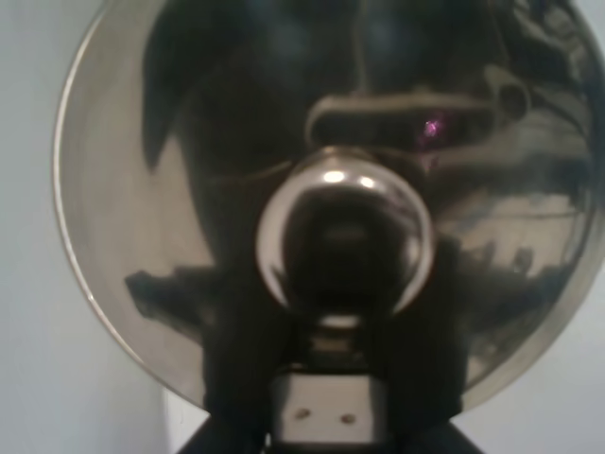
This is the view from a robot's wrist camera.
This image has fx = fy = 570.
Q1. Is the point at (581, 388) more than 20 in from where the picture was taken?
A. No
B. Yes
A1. A

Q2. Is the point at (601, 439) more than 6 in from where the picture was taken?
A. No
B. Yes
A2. B

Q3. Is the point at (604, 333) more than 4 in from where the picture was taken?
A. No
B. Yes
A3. B

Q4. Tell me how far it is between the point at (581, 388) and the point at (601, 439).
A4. 2.2 cm

